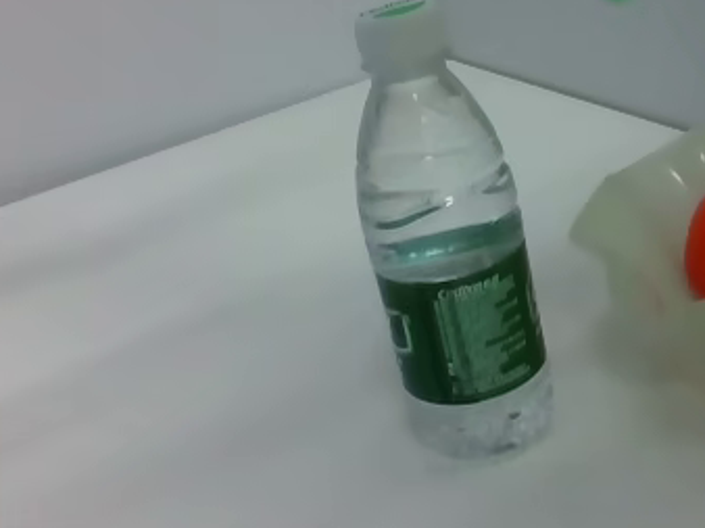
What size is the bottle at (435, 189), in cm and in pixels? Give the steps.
Real size ≈ 17.7 cm
Endpoints: (394, 5), (494, 453)
Size in pixels = √((494 − 394)² + (453 − 5)²) = 459 px
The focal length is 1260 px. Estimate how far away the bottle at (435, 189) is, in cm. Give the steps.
Distance from the camera = focal length × real size ÷ size in pixels = 1260 × 17.7 ÷ 459 = 48.6 cm
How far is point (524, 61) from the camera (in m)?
0.92
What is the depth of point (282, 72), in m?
0.97
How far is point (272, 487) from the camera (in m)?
0.51
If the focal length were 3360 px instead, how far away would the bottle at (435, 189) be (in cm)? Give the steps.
Distance from the camera = focal length × real size ÷ size in pixels = 3360 × 17.7 ÷ 459 = 129.6 cm
